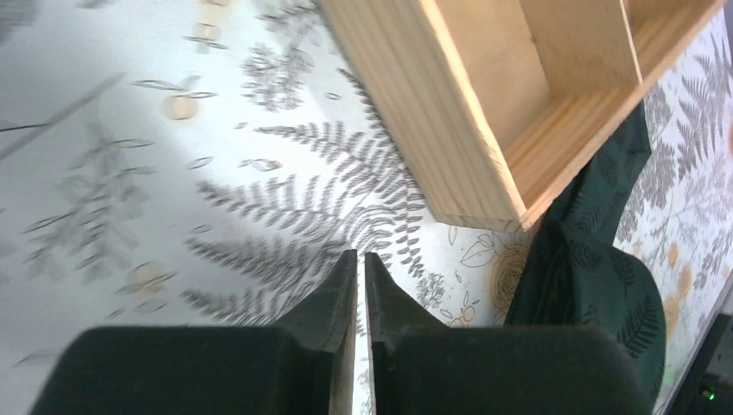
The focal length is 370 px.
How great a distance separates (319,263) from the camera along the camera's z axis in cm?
15.1

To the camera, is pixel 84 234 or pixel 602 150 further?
pixel 602 150

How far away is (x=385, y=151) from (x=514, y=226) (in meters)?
0.062

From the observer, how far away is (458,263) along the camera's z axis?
7.52 inches

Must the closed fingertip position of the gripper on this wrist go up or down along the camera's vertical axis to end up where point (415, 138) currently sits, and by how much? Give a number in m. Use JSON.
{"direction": "up", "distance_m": 0.049}

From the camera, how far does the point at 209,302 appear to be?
0.130 meters

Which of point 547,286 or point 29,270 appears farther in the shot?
point 547,286

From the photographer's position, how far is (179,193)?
12.4 centimetres

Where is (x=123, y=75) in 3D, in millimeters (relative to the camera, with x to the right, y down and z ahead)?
(-76, -42, 114)

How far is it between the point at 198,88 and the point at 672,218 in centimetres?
37.9

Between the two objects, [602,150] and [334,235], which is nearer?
[334,235]

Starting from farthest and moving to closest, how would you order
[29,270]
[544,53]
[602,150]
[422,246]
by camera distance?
[602,150], [544,53], [422,246], [29,270]

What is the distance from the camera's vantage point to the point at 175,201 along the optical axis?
0.404 feet

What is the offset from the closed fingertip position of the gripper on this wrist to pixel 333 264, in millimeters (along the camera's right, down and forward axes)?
(-12, 3, 5)

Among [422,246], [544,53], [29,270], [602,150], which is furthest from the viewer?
[602,150]

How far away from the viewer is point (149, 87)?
11.8cm

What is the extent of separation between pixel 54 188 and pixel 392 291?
0.336 feet

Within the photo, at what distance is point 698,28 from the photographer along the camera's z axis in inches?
8.24

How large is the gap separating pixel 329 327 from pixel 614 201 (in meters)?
0.243

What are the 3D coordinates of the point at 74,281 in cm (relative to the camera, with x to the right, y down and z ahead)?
(-8.8, 2.1, 11.1)

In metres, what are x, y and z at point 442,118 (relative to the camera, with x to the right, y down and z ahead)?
(0.027, -0.034, 0.135)

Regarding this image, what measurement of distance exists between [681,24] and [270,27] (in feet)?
0.783

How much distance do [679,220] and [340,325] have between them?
1.242ft

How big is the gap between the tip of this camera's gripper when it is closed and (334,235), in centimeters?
1.6

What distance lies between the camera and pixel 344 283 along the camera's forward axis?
4.23 inches

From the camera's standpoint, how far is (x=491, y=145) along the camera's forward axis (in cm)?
12.9

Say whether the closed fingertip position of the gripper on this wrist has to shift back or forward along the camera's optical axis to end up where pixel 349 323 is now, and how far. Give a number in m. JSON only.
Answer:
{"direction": "back", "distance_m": 0.070}
